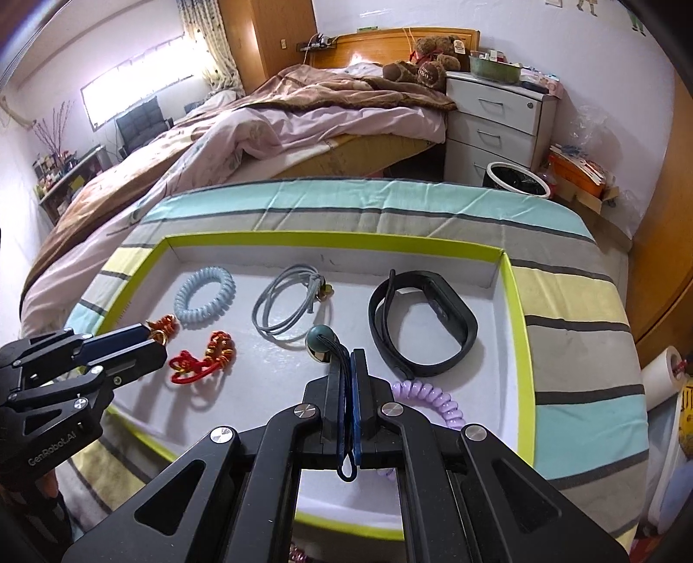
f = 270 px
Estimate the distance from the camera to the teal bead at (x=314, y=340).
12.3 centimeters.
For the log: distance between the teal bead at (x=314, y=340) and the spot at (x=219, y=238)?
My estimate is 12.9 centimeters.
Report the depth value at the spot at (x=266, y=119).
Looks like 60.3 centimeters.
